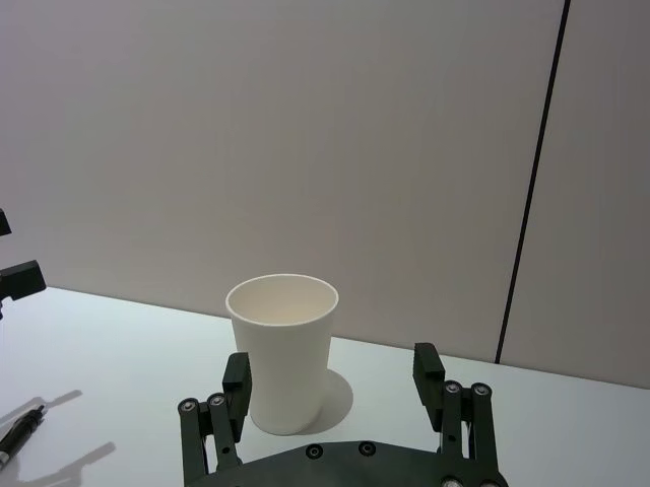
3D dist point (65, 374) to point (159, 76) - 12.8 inches
sensor-to-point (185, 124) distance - 16.8 inches
farther from lens, point (202, 52) or point (171, 196) - point (171, 196)
direct distance point (269, 217)–point (185, 124) - 5.3 inches
more remote of point (269, 217) and point (547, 137) - point (269, 217)
